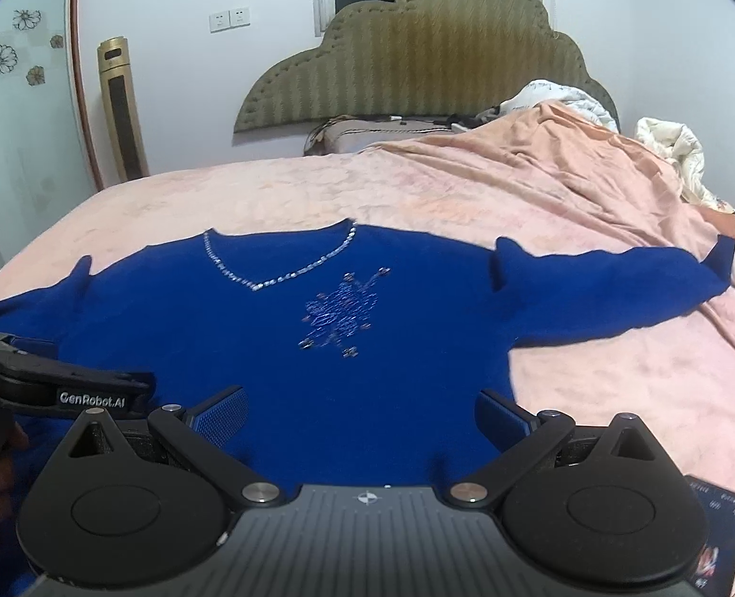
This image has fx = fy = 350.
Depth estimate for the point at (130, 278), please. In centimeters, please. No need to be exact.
roughly 35 cm
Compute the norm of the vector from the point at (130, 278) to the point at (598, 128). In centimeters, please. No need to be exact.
roughly 91 cm
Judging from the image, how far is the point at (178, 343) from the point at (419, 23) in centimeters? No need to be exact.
roughly 157 cm
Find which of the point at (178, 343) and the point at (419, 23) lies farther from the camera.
the point at (419, 23)
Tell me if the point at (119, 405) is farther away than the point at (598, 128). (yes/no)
no
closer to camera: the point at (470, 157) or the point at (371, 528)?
the point at (371, 528)
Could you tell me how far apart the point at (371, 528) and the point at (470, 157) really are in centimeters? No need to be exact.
roughly 64 cm
